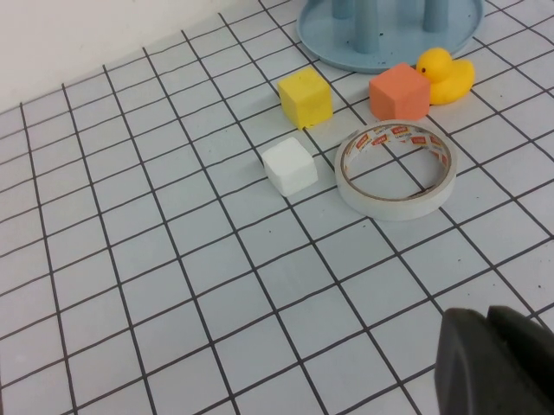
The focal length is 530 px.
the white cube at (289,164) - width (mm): 38
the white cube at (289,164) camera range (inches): 16
